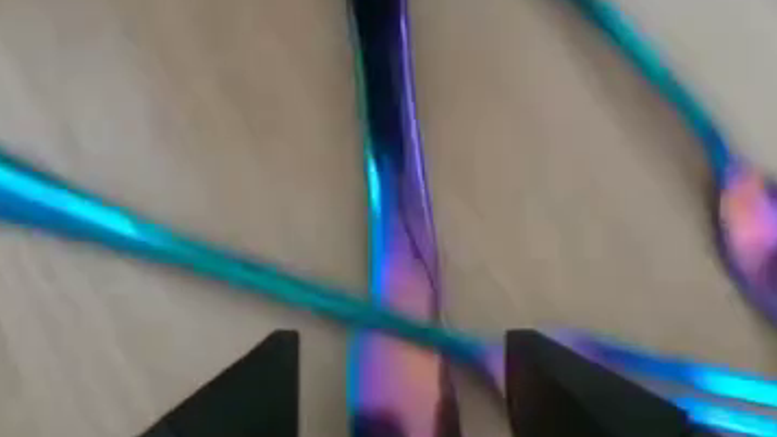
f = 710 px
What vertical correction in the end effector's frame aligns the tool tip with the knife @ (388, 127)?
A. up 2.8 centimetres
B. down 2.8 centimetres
A
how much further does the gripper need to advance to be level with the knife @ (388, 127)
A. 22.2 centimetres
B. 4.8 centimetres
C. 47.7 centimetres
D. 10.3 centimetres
B
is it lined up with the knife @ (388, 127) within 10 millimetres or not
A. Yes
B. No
B
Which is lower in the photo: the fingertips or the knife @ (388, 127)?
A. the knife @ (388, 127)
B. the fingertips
B
